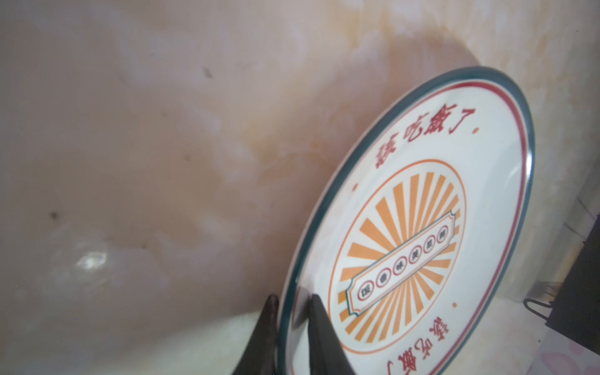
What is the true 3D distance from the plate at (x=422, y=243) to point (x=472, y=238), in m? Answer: 0.061 metres.
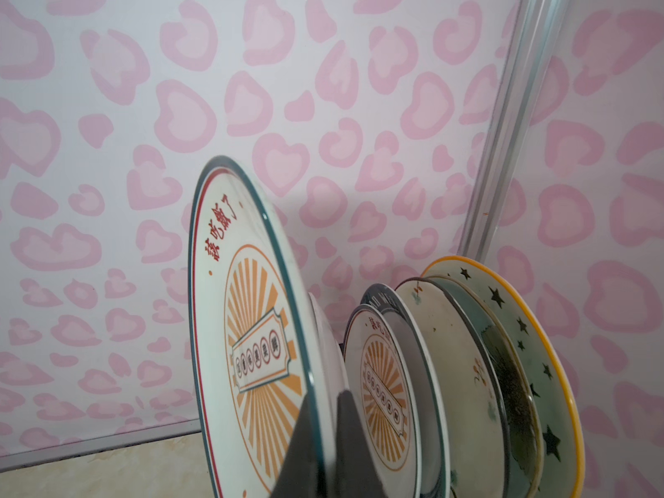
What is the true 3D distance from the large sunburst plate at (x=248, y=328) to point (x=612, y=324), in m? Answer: 0.373 metres.
